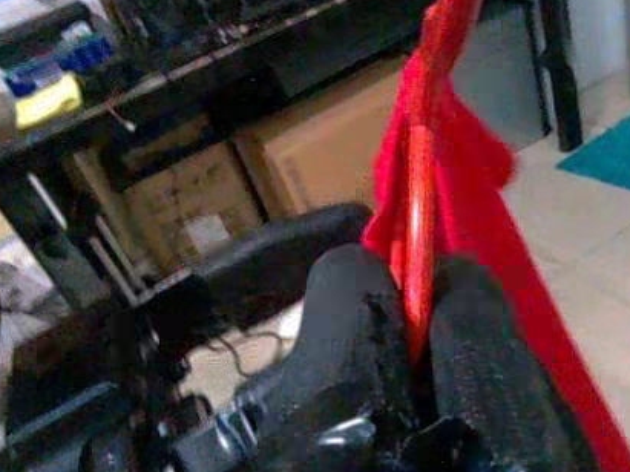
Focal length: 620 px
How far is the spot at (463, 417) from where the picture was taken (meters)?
approximately 0.060 m

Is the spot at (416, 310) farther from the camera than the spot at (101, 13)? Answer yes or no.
no

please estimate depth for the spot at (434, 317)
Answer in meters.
approximately 0.071 m

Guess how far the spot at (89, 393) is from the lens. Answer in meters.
approximately 0.150 m

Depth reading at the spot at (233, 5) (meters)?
approximately 1.165 m

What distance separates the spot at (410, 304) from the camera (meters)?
approximately 0.073 m

